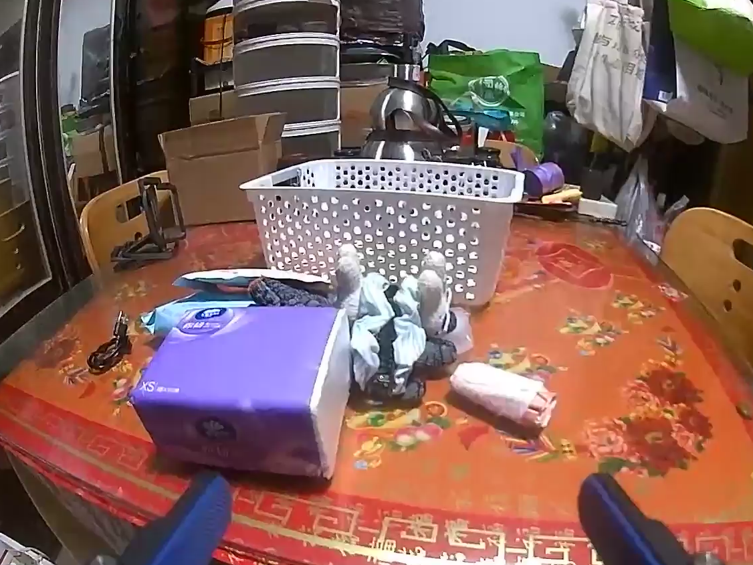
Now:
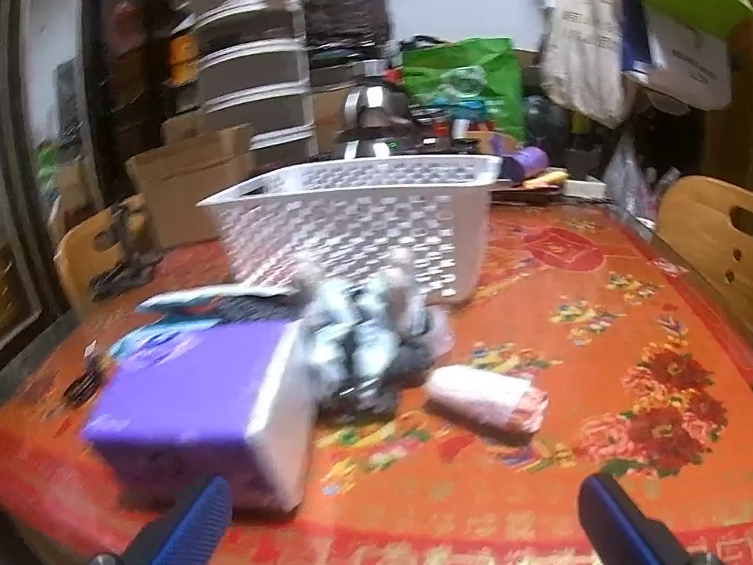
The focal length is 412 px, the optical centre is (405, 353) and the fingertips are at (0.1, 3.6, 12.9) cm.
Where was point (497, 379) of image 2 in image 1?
[514, 378]
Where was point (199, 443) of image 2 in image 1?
[255, 412]
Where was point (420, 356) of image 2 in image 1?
[444, 352]
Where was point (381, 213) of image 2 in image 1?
[413, 216]
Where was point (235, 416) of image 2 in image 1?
[295, 389]
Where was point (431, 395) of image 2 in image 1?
[453, 387]
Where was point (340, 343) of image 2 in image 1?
[375, 333]
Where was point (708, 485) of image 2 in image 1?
[691, 488]
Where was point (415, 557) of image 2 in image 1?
[436, 528]
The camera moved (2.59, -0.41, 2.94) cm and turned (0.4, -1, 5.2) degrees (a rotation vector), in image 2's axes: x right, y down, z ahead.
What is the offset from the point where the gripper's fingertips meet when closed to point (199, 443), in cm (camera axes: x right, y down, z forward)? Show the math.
Match in image 1: (255, 412)
Lens distortion: too large to triangulate
Depth by eye ~ 17.1 cm
Right of the camera ~ -9.5 cm
Down from the camera ~ 4.2 cm
Offset = (right, down, depth) - fingertips = (-9.5, 4.2, 17.1) - (0.1, 3.6, 12.9) = (-9.6, 0.6, 4.2) cm
Would closing now pinch that exact spot? no
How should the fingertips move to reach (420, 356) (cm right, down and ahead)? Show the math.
Match in image 1: (444, 352)
Lens distortion: small
With the camera's turn undone = (444, 352) rotated by (-0.4, 1, -5.2) degrees = (451, 351)
Parallax in x = 451 - 420 = 31 px
Pixels from centre = 451 - 405 = 46 px
Depth = (focal length * move right - pixels from centre * move ahead) / parallax = (412 * 2.59 - 46 * 2.94) / 31 = (1067.08 - 135.24) / 31 = 931.84 / 31 = 30.1 cm
Right of the camera = (x - centre x) * depth / focal length = (420 - 405) * 30.1 / 412 = 1.1 cm
Down from the camera = (y - centre y) * depth / focal length = (356 - 353) * 30.1 / 412 = 0.2 cm
Offset = (right, down, depth) - fingertips = (1.1, 0.2, 30.1) - (0.1, 3.6, 12.9) = (1.0, -3.4, 17.2) cm
Would closing now pinch that exact spot? no
